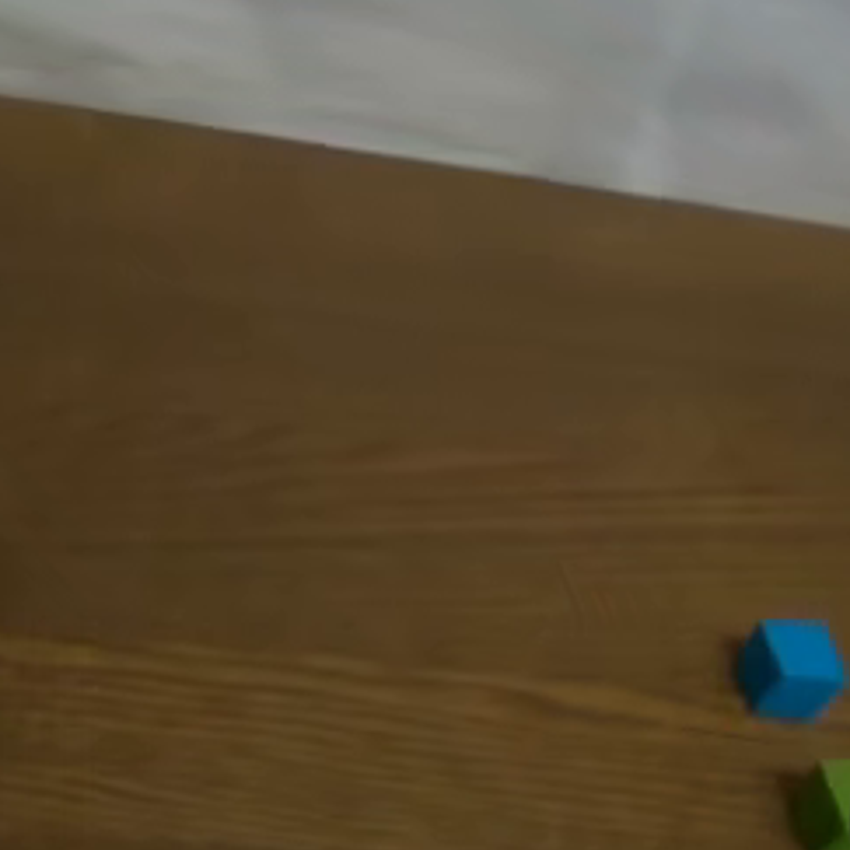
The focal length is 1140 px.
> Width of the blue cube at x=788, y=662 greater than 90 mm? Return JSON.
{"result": false}
